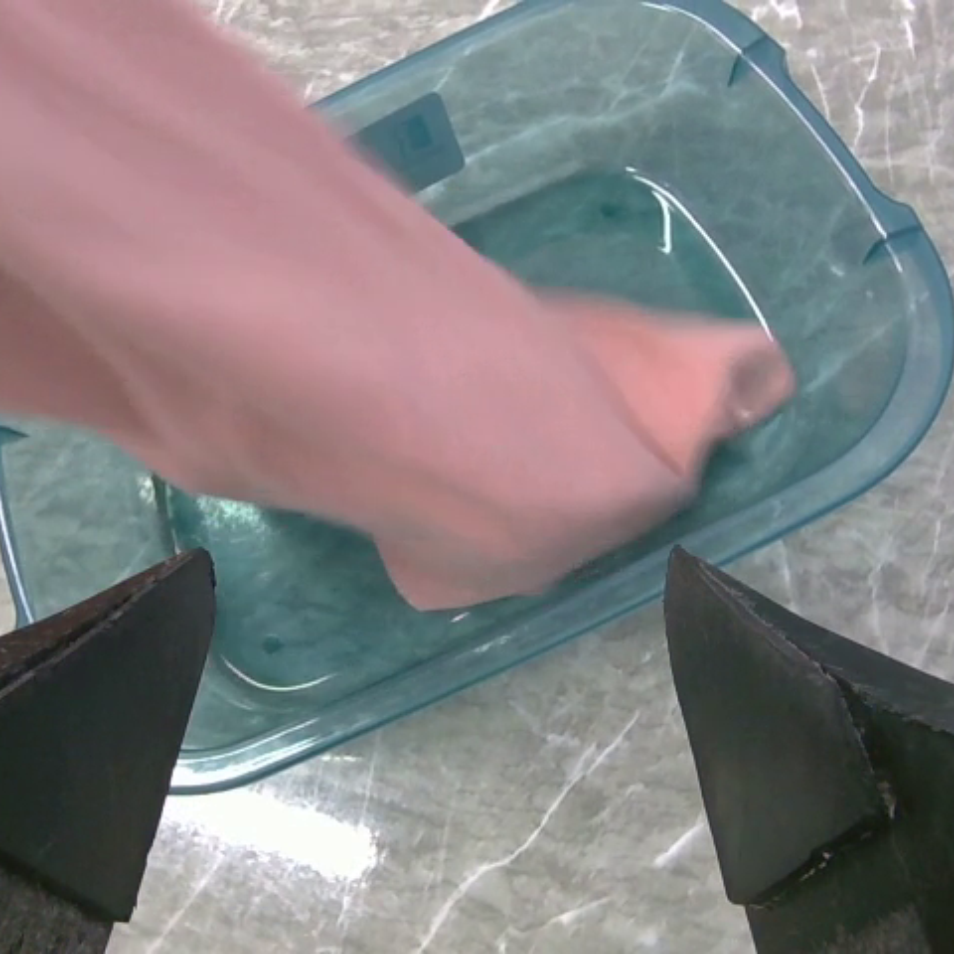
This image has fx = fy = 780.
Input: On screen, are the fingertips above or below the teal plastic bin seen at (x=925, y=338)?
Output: Below
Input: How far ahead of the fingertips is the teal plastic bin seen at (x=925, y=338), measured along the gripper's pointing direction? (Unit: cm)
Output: Roughly 12.1 centimetres
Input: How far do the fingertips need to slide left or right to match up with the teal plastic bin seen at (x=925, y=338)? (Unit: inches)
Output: 6.3 inches right
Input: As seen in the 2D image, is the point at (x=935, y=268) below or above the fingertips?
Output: Above
